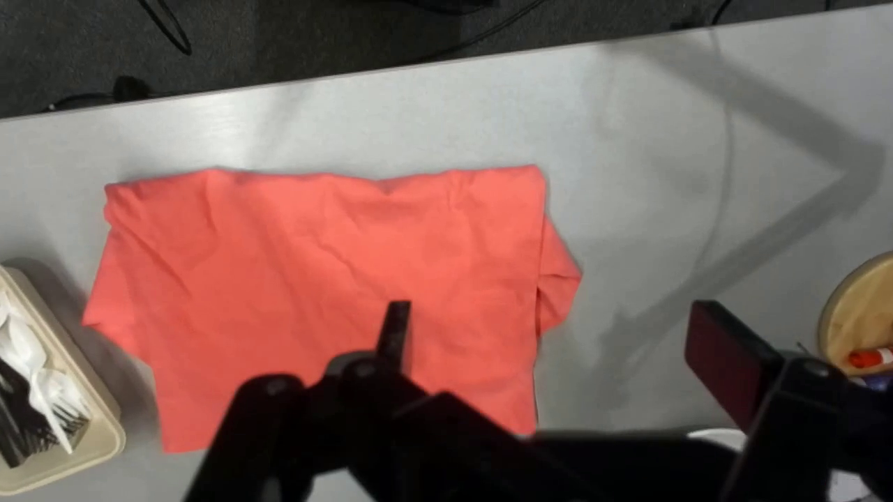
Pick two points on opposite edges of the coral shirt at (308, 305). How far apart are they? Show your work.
Physical size ≈ 48.2 cm
Endpoints: (83, 317), (576, 291)
Size in the image = √((576 - 83)² + (317 - 291)²) = 494 px
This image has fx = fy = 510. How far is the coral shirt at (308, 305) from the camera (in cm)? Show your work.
Depth = focal length · physical size / size in the image = 510 · 48.2 / 494 = 49.8 cm
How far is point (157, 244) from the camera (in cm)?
47.2
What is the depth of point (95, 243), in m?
0.48
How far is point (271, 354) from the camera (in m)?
0.52
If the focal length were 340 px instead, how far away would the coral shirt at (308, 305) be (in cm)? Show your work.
Depth = focal length · physical size / size in the image = 340 · 48.2 / 494 = 33.2 cm
